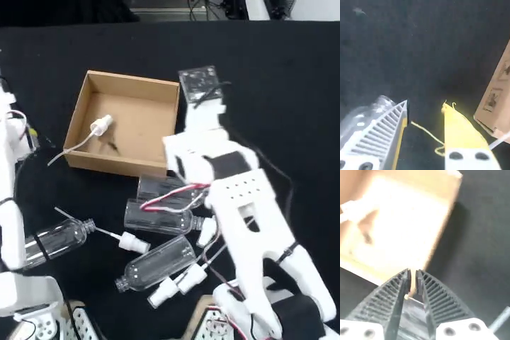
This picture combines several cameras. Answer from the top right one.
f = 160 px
What is the distance between the camera and the surface at column 465, row 155? Measure in centimeters. Leave out the unit.
Answer:
8
What's the 3D distance the surface at column 463, row 140 to the surface at column 363, row 48? Measure in centimeters. Leave out the unit.
Answer:
14
At what distance from the camera does the surface at column 359, row 42 appear? Measure in centimeters. Leave out the unit.
Answer:
17
